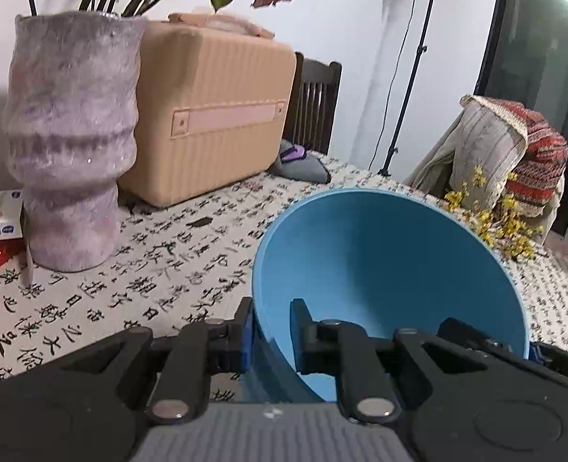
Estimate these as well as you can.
Pixel <371, 234> lies at roughly 22.8 centimeters from the camera.
Pixel <108, 37> and the mauve vase at pixel <71, 142> are 9.1 centimeters apart.
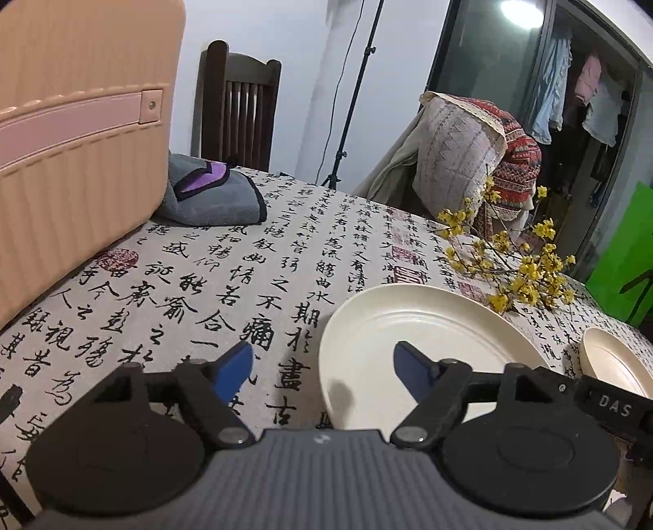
The pink suitcase at pixel <78, 135> lies at roughly 14.3 centimeters from the camera.
Pixel <169, 377> and pixel <385, 143> are 171.6 centimeters apart.
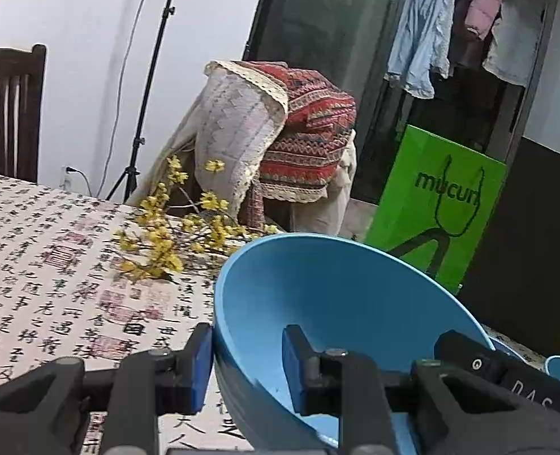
Pixel <136, 392> lies at roughly 7.8 centimeters from the camera.
Pixel <268, 110> and pixel <128, 115> are 93.1 centimeters apart.
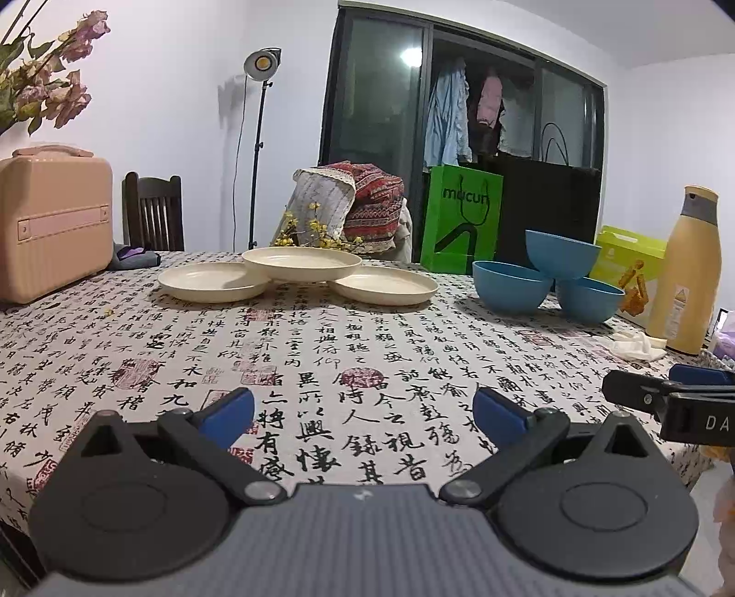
The cloth at pixel <640, 346> lies at roughly 42.0 centimeters from the camera.
The cloth at pixel <640, 346> and pixel <97, 292> are 91.6 centimeters apart.
